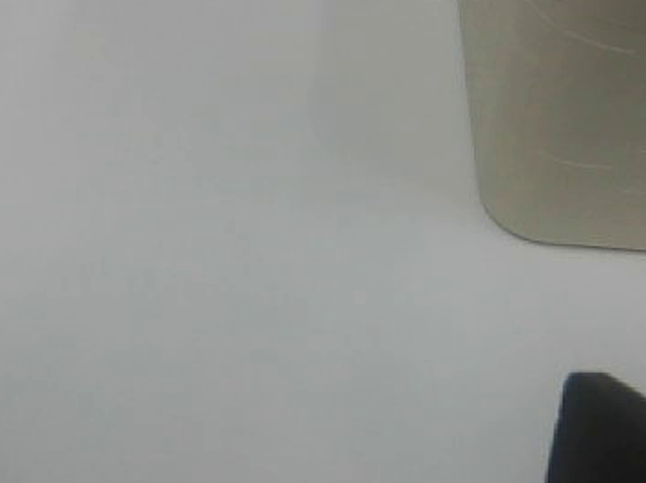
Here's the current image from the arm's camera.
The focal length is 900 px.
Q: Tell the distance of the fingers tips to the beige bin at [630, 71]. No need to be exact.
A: 281 millimetres
